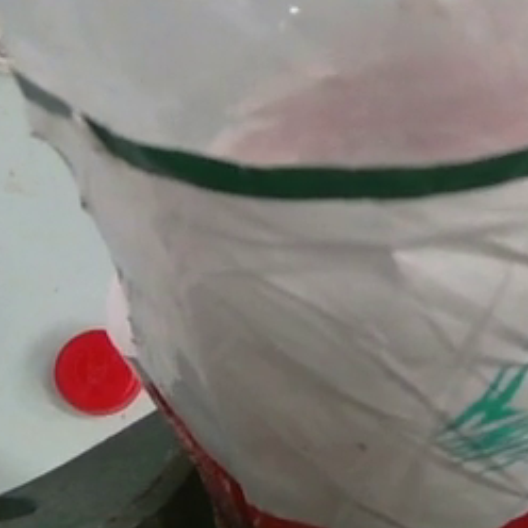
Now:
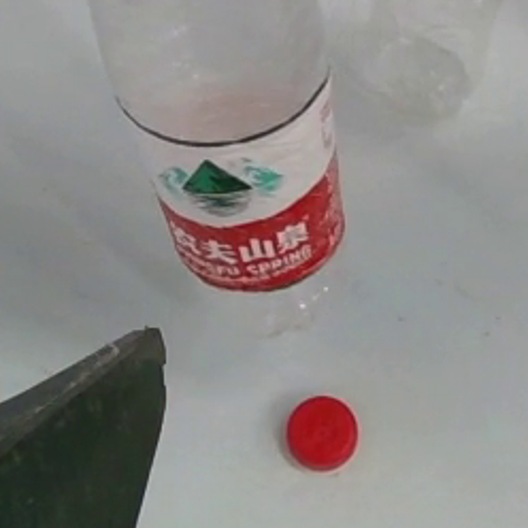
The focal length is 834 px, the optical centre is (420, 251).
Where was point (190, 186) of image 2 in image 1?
moved
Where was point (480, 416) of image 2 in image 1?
hidden
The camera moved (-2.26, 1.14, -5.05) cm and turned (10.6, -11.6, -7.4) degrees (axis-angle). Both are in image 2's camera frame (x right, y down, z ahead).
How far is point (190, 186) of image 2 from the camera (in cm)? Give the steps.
In image 1: it moved, so can't triangulate
Depth by eye ≈ 26.2 cm
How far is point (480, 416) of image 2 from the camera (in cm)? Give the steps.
In image 1: hidden, so can't triangulate
Depth by eye ≈ 38.8 cm
